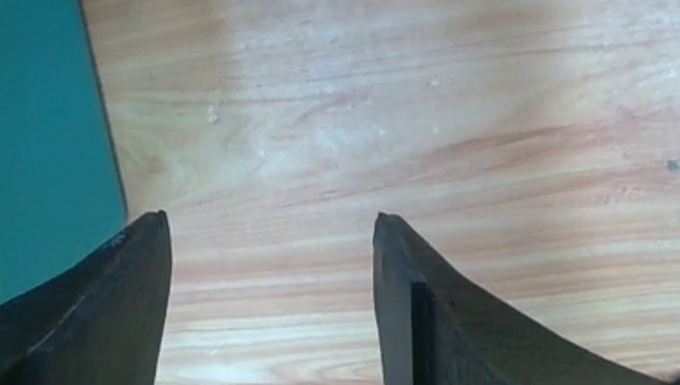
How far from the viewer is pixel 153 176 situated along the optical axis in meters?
0.280

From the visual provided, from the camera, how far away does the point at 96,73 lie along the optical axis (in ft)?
0.867

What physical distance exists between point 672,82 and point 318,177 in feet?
0.379

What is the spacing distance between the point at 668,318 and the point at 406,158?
0.099 meters

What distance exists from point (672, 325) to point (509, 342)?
0.626 ft

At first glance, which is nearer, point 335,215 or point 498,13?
point 498,13

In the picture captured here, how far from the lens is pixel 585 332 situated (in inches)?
10.32

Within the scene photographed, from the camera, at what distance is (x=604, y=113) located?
0.225m

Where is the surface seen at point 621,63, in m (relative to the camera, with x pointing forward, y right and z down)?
(0.217, 0.081, -0.038)

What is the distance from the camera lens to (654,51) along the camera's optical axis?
0.699 feet

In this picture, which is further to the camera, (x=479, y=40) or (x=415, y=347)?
(x=479, y=40)

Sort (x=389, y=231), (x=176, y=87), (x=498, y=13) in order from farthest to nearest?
1. (x=176, y=87)
2. (x=498, y=13)
3. (x=389, y=231)

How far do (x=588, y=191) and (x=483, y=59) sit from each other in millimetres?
54

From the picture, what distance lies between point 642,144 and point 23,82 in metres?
0.189

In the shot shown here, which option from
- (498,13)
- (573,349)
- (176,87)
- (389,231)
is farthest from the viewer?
(176,87)

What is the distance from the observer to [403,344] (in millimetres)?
99

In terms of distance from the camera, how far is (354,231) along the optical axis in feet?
0.880

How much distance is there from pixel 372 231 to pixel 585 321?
78 millimetres

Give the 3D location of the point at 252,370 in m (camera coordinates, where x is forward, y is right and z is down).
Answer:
(0.312, -0.036, 0.073)

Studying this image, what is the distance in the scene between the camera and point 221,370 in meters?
0.317

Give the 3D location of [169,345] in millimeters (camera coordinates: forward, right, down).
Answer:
(320, -73, 65)

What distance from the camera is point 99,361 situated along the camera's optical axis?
3.54 inches

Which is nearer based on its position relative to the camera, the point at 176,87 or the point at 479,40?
the point at 479,40
